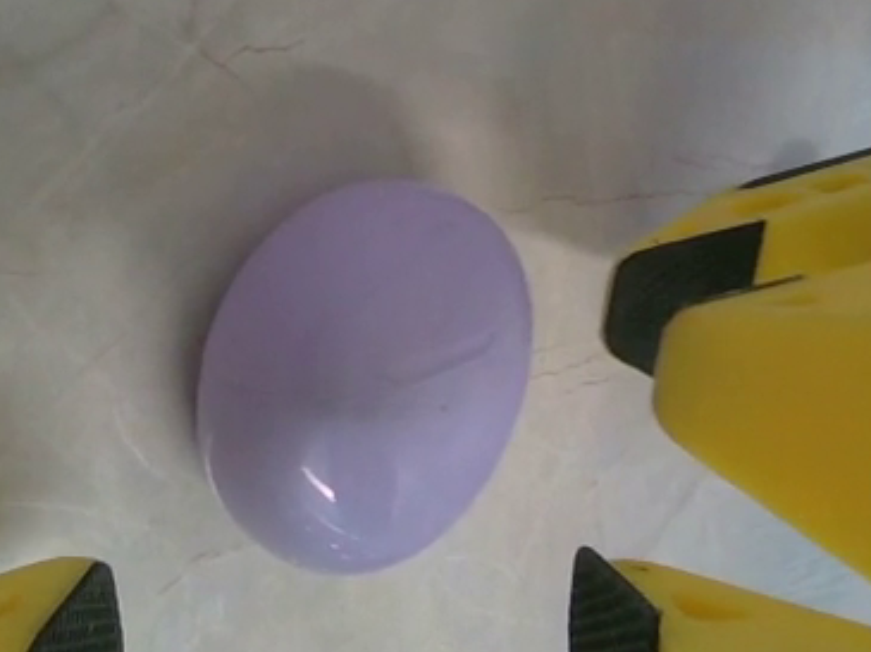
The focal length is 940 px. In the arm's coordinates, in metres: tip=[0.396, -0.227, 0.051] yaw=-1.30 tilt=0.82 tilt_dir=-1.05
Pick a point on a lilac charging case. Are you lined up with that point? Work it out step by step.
Lilac charging case: at (366, 376)
Spot straight below the gripper: (241, 544)
Offset right in the picture: about 0.013 m
Offset up in the picture: about 0.019 m
Picture right, in the arm's axes = (cos(yaw), sin(yaw)) = (cos(-1.30), sin(-1.30)) = (0.267, -0.964)
Picture up, in the arm's axes = (-sin(yaw), cos(yaw)) = (0.964, 0.267)
Move = offset right * picture right + offset up * picture up = 0.013 * (0.267, -0.964) + 0.019 * (0.964, 0.267) = (0.022, -0.007) m
New position = tip + move = (0.396, -0.227) + (0.022, -0.007) = (0.418, -0.234) m
Distance to move = sqrt(0.022^2 + (-0.007)^2) = 0.023 m
Lined up (within 0.02 m)? 0.023 >= 0.02, so no
